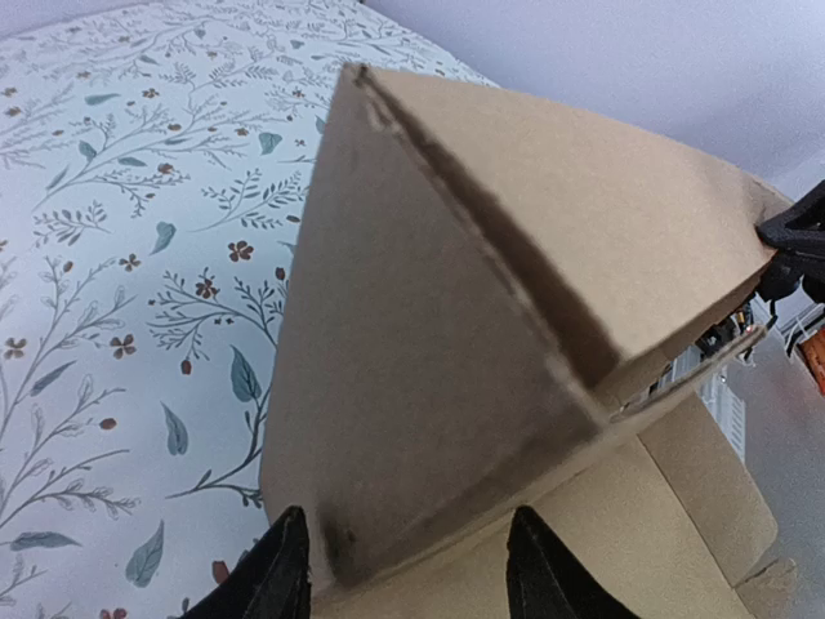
(1) how far is the hand from the box at pixel <511, 254> at the finger tips
Use centimeters. Just the number.
Solution: 7.6
